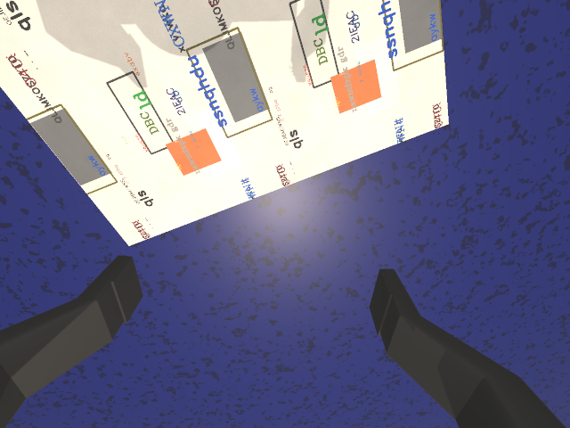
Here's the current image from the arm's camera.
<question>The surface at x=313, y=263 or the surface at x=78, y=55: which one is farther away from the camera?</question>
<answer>the surface at x=313, y=263</answer>
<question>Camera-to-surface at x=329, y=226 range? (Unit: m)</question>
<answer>about 0.275 meters</answer>
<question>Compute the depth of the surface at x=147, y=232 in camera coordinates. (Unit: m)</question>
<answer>about 0.258 meters</answer>
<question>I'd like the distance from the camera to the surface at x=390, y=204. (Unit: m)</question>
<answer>about 0.271 meters</answer>
